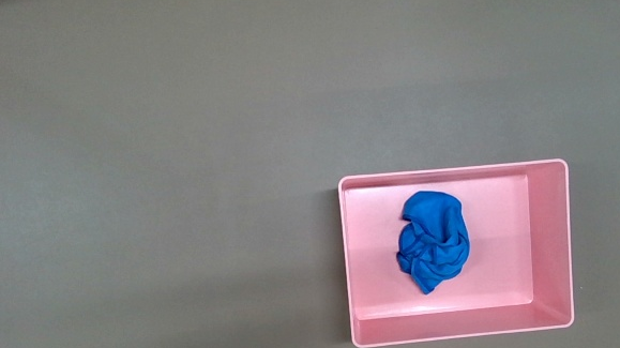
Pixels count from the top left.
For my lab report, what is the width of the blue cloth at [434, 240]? 108 mm
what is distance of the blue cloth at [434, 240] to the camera 632 mm
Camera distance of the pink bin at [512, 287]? 679 mm
